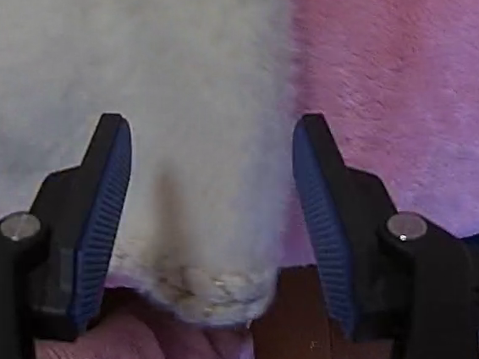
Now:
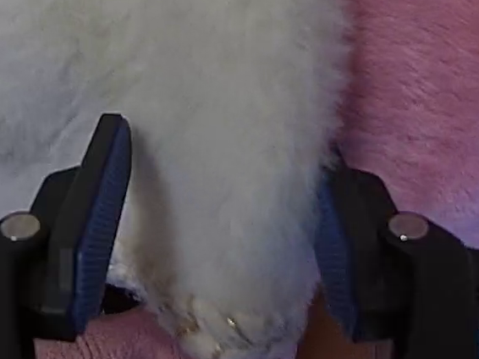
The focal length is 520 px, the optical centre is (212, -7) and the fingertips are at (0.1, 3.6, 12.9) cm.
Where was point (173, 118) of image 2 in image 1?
[161, 126]
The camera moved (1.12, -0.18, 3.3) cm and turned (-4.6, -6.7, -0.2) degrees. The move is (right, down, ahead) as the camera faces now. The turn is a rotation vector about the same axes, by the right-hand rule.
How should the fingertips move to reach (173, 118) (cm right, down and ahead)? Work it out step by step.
Same point in image 1: (161, 126)
Lens distortion: small
Without the rotation = (161, 126) rotated by (4.6, 6.7, 0.2) degrees = (222, 82)
Parallax in x = 222 - 173 = 49 px
Pixels from centre = 222 - 212 = 10 px
Depth = (focal length · move right - pixels from centre · move ahead) / parallax = (520 · 1.12 - 10 · 3.3) / 49 = (582.4 - 33) / 49 = 549.4 / 49 = 11.2 cm
Right of the camera = (x - centre x) · depth / focal length = (173 - 212) · 11.2 / 520 = -0.8 cm
Down from the camera = (y - centre y) · depth / focal length = (118 - (-7)) · 11.2 / 520 = 2.7 cm
Offset = (right, down, depth) - fingertips = (-0.8, 2.7, 11.2) - (0.1, 3.6, 12.9) = (-0.9, -0.9, -1.7) cm
Between the fingers? maybe
